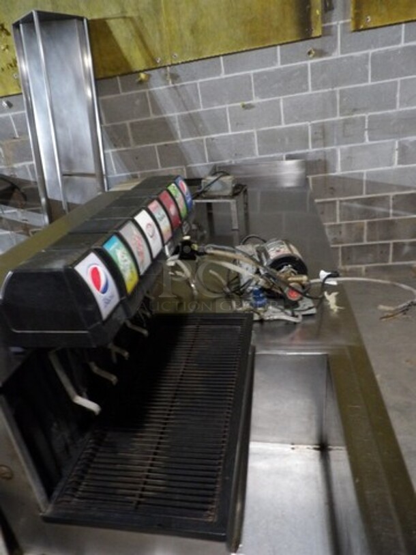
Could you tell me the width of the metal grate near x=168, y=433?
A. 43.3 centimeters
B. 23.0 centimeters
B
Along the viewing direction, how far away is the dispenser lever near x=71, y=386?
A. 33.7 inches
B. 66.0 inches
A
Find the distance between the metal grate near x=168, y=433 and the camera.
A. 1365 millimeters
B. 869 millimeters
B
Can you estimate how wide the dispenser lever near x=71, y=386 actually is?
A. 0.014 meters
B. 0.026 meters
A
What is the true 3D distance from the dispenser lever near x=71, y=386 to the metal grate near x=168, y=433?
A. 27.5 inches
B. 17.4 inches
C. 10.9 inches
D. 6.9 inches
D
